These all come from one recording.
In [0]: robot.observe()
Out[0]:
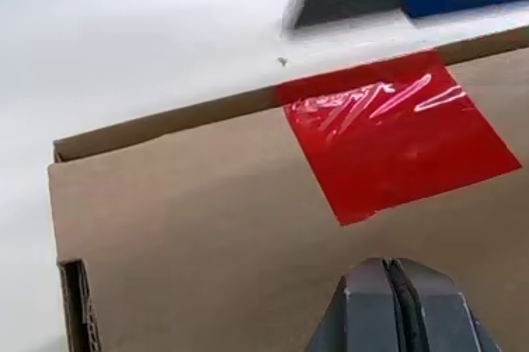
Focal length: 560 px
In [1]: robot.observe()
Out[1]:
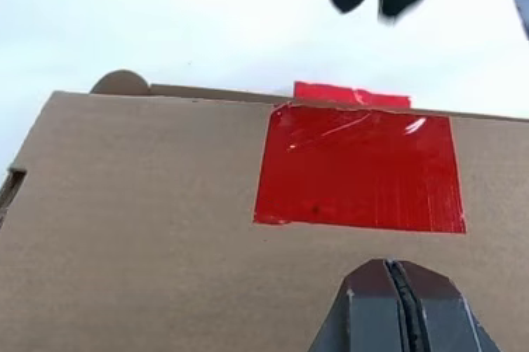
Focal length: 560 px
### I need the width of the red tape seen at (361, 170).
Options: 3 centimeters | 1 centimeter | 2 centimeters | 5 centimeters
5 centimeters

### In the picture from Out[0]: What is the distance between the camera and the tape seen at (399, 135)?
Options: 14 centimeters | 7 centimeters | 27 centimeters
14 centimeters

